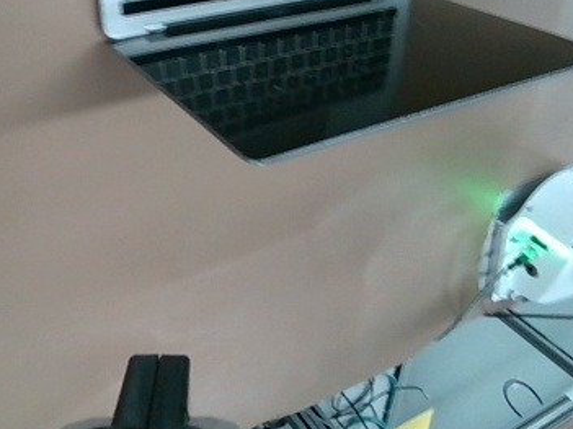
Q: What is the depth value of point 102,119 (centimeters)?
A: It's about 48 centimeters away.
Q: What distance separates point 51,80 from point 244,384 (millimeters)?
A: Around 483 millimeters.
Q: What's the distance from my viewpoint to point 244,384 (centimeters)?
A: Somewhere near 80 centimeters.
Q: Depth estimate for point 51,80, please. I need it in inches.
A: About 17 inches.
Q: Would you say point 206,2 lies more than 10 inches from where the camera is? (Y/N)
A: Y
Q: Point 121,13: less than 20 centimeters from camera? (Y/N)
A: N
